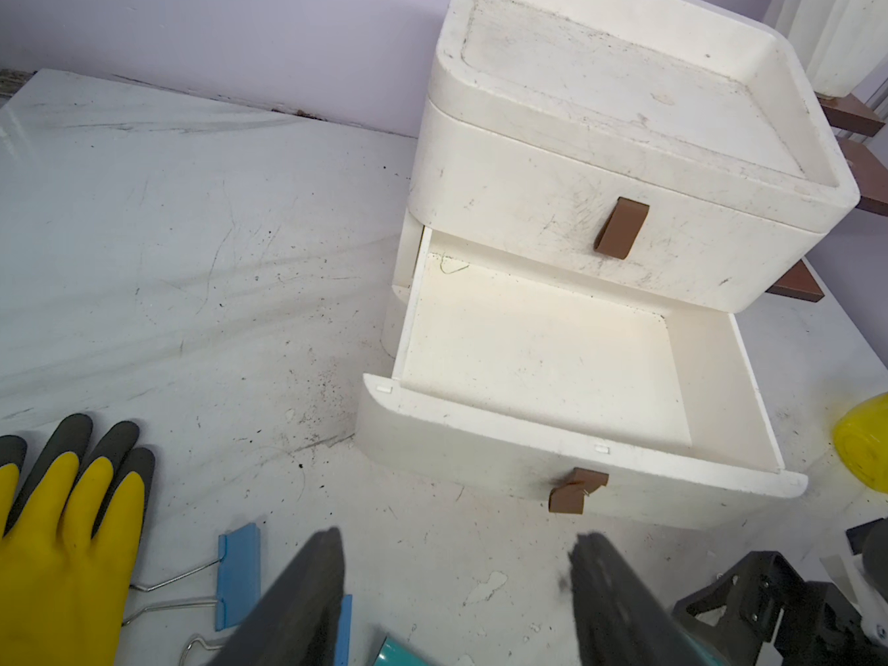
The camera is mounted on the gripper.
Which way in the image should the gripper move, vertically, to close in on the yellow-and-black rubber glove at (27, 567)? Reply with up or down. -> Down
Horizontally speaking, does the blue binder clip at (238, 574) need to move left or right to be in the middle of the image? -> Right
In camera terms, the target is the yellow-and-black rubber glove at (27, 567): what left/right, up/down and forward/back move should the blue binder clip at (238, 574) make to get there? -> Left 4.0 in / up 0.9 in / back 1.4 in
